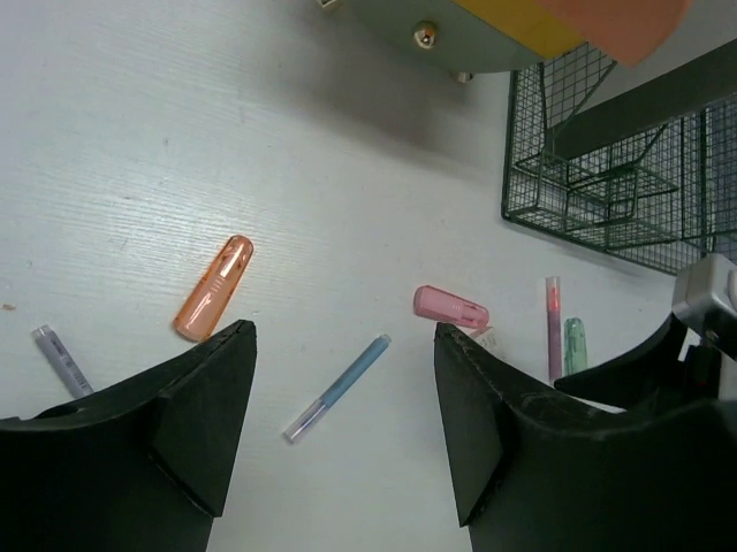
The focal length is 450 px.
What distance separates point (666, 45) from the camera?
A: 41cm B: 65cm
A

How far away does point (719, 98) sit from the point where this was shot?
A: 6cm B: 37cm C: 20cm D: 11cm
B

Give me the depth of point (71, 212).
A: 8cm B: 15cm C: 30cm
C

